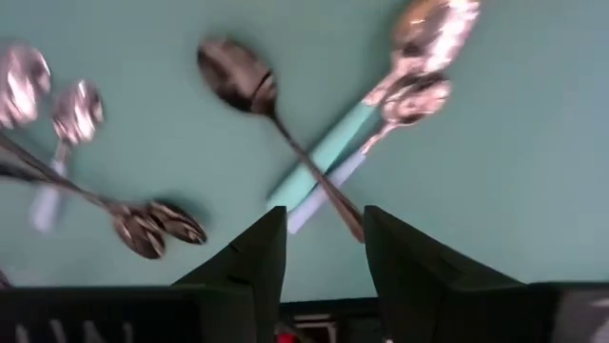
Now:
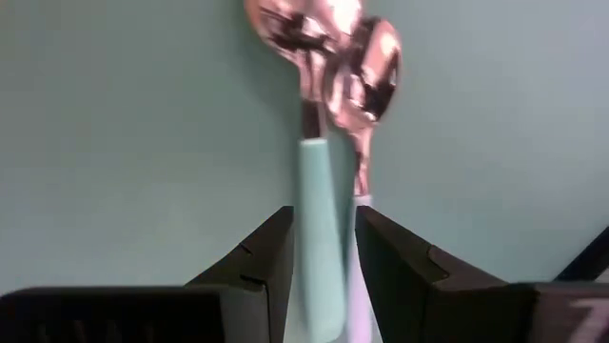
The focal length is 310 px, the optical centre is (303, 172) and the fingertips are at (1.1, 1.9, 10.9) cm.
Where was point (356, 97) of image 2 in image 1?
[402, 105]
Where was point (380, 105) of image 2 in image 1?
[409, 119]
